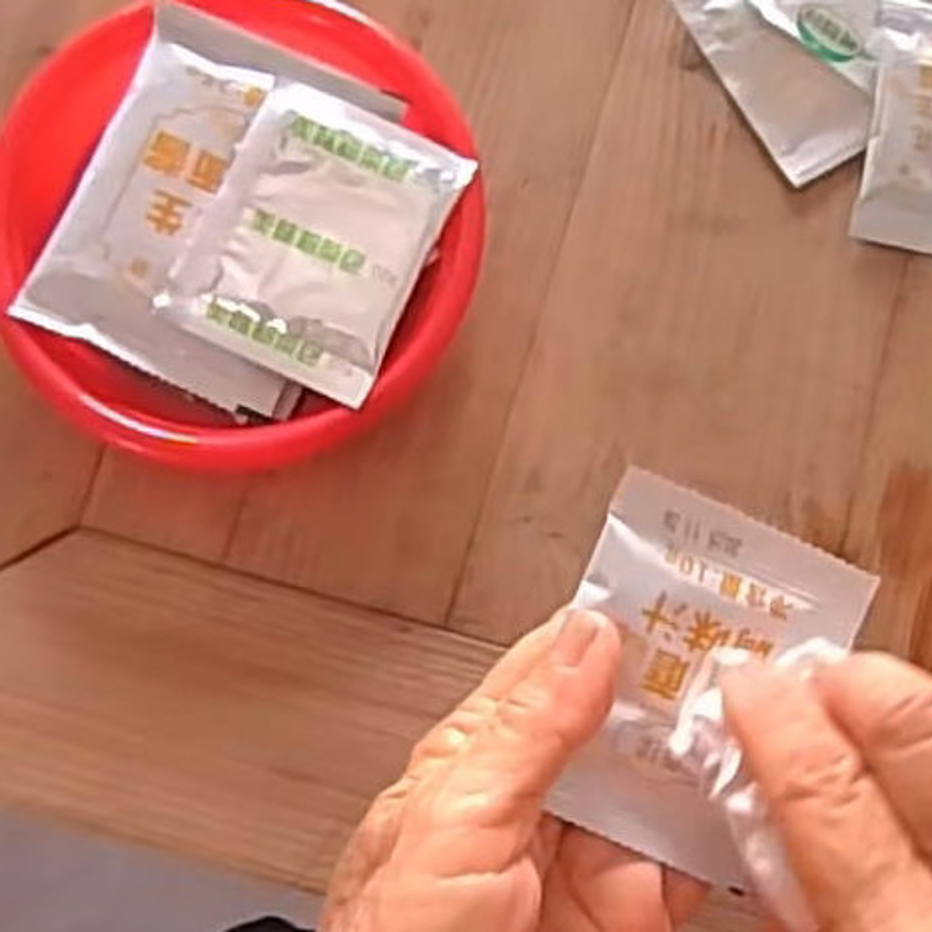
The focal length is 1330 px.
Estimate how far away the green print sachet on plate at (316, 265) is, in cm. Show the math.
Edge pixels: (371, 114), (253, 363)
True span ~ 8.0 cm
Span in pixels = sqrt((371 - 253)**2 + (363 - 114)**2) = 276 px
Distance from the camera = focal length * true span / span in pixels = 1330 * 8.0 / 276 = 38.6 cm
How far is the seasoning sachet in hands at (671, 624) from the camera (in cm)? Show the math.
Edge pixels: (756, 518), (617, 843)
True span ~ 8.0 cm
Span in pixels = sqrt((756 - 617)**2 + (843 - 518)**2) = 353 px
Distance from the camera = focal length * true span / span in pixels = 1330 * 8.0 / 353 = 30.1 cm
